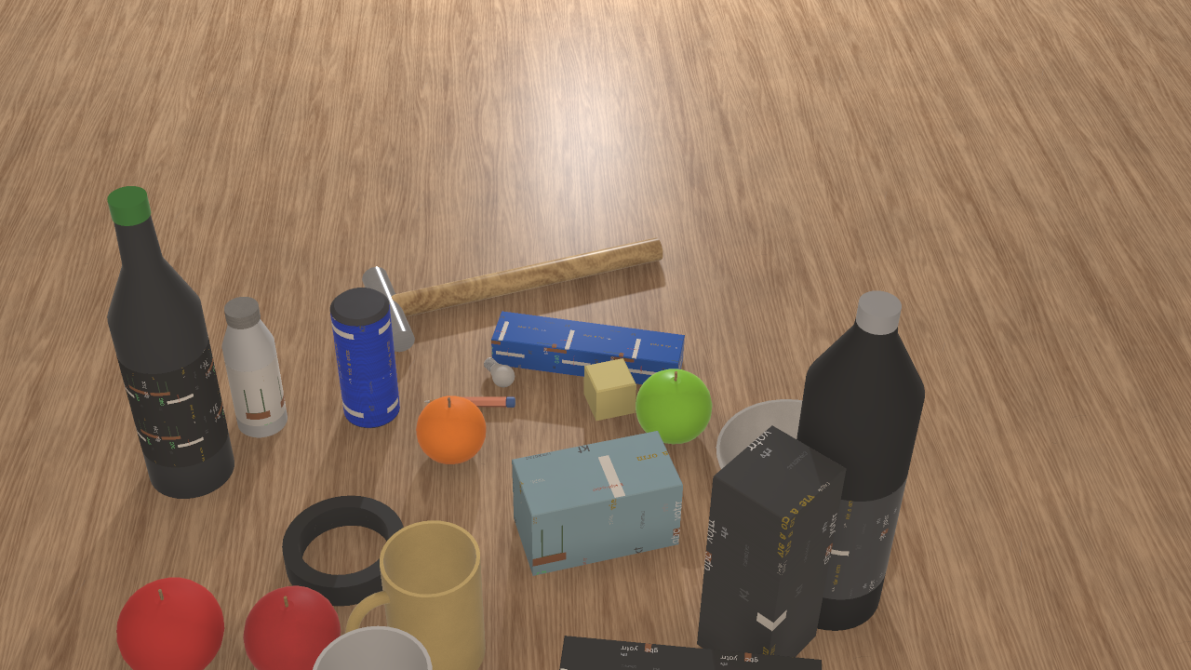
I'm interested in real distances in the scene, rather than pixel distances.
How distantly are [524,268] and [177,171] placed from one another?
46.4 centimetres

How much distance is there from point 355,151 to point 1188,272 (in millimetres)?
955

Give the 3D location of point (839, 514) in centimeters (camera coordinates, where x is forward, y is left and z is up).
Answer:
(108.9, -18.6, -13.6)

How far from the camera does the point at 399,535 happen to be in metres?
1.104

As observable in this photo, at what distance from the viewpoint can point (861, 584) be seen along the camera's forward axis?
114.5 centimetres

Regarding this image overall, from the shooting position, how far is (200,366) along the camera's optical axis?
1205 mm

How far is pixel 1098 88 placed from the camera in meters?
1.847

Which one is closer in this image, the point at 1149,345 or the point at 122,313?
the point at 122,313

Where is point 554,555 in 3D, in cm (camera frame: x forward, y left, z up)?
(120.8, 3.5, -18.5)

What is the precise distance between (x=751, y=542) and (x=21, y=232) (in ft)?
3.130

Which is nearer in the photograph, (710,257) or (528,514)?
(528,514)

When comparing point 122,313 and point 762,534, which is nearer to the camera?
point 762,534

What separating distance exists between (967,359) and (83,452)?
0.858m

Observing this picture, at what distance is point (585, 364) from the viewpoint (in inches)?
55.08

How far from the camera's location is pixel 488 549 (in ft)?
4.068

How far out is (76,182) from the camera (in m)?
1.652

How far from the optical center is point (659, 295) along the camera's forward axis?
1510 millimetres

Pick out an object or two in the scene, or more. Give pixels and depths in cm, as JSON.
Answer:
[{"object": "hammer", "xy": [503, 283], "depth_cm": 148.9}]
